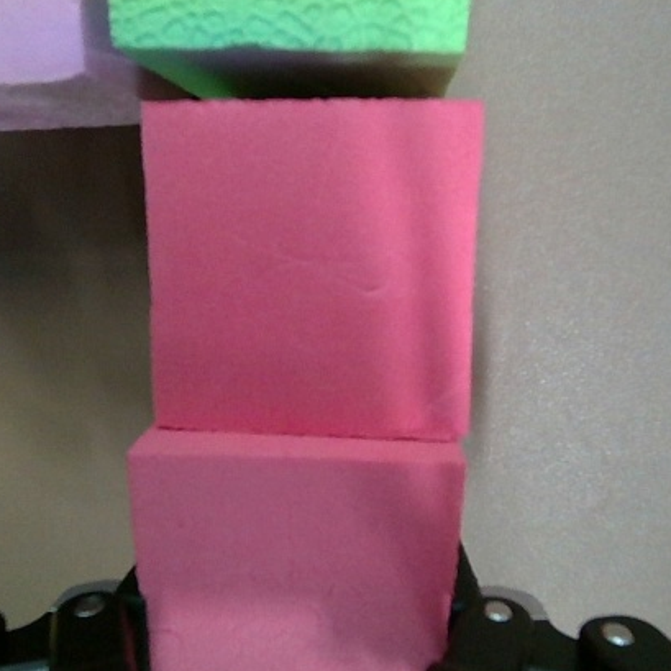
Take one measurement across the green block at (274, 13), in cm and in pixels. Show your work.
Actual size ≈ 5.9 cm
Edge pixels: (110, 13), (468, 13)
Apparent size = 468 - 110 = 358 px
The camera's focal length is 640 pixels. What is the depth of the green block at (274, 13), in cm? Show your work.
Distance from the camera = focal length · actual size / apparent size = 640 · 5.9 / 358 = 10.5 cm
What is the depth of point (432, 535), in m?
0.110
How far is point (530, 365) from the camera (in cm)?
17.2
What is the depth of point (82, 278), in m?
0.177
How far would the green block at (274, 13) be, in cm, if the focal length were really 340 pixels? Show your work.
Distance from the camera = focal length · actual size / apparent size = 340 · 5.9 / 358 = 5.6 cm
